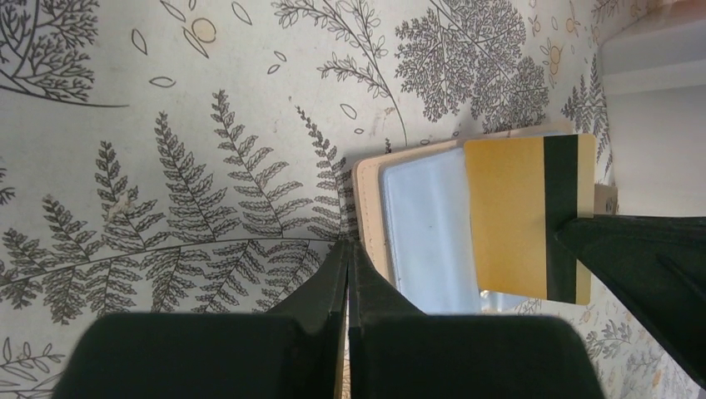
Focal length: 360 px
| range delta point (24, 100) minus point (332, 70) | -46 mm |
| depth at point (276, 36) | 126 mm |
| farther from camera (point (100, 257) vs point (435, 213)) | Point (435, 213) |
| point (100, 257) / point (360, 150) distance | 99 mm |
